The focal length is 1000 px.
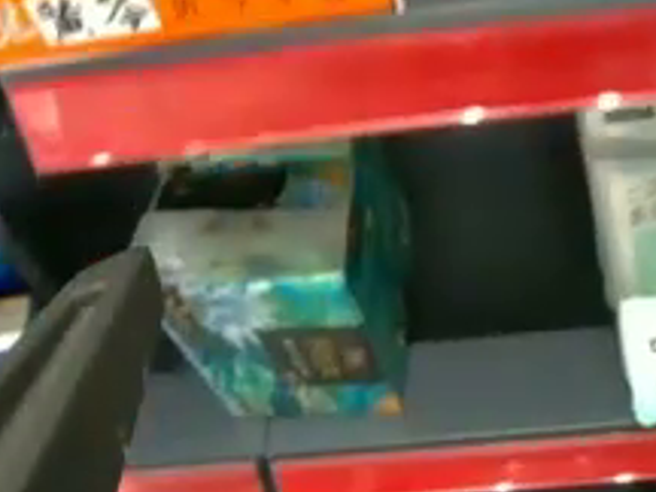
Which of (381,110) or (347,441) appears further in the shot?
(347,441)

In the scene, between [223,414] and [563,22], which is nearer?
[563,22]

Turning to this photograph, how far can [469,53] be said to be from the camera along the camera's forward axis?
1.348ft

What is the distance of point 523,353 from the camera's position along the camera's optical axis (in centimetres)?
77.0

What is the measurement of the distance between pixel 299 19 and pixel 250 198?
268mm

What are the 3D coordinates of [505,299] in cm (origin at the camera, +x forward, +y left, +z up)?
(80.2, -14.5, -4.4)

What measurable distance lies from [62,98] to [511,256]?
455mm

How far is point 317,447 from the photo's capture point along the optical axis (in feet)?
2.556

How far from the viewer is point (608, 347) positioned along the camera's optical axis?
748 millimetres

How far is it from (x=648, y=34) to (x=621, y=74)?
0.019 m

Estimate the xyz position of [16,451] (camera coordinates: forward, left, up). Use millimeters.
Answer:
(97, 29, -19)

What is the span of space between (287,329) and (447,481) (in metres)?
0.194

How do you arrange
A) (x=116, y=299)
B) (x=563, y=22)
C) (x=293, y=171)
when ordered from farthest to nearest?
(x=293, y=171), (x=563, y=22), (x=116, y=299)

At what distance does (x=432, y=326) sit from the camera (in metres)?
0.809

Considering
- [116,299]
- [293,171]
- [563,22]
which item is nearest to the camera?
[116,299]

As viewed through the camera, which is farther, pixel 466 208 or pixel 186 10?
pixel 466 208

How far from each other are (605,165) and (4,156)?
17.52 inches

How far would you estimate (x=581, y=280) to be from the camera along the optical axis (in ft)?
2.591

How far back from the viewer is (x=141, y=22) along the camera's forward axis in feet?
1.434

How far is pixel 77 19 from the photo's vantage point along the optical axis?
0.439m

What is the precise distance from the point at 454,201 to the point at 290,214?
238mm

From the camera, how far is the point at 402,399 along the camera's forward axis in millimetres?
776

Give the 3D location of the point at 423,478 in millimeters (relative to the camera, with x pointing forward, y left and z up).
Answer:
(772, -76, -183)
